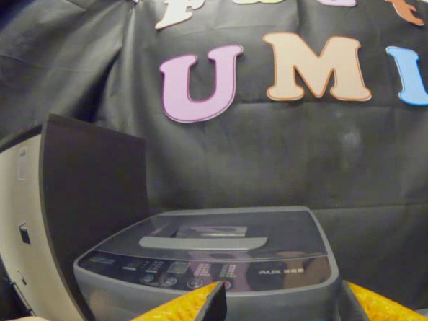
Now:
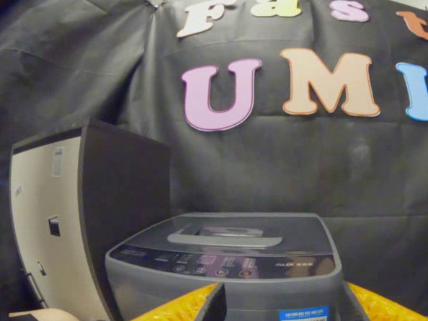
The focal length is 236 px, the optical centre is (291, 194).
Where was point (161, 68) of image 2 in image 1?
[139, 62]
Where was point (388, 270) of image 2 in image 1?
[386, 264]
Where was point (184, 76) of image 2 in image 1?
[162, 66]
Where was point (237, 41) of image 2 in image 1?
[218, 29]
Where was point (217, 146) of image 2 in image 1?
[198, 138]
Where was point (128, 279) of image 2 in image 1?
[98, 291]
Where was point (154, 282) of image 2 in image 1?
[123, 295]
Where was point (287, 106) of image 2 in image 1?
[271, 92]
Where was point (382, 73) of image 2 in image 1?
[372, 57]
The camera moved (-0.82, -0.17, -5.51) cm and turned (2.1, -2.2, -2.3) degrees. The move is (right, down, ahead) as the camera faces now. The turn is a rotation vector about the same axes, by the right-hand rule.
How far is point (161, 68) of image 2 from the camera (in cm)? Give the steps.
Match in image 1: (139, 62)
Lens distortion: too large to triangulate
Depth ≈ 71.0 cm
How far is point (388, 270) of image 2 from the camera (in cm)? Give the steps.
Match in image 1: (386, 264)
Lens distortion: too large to triangulate
Depth ≈ 77.6 cm
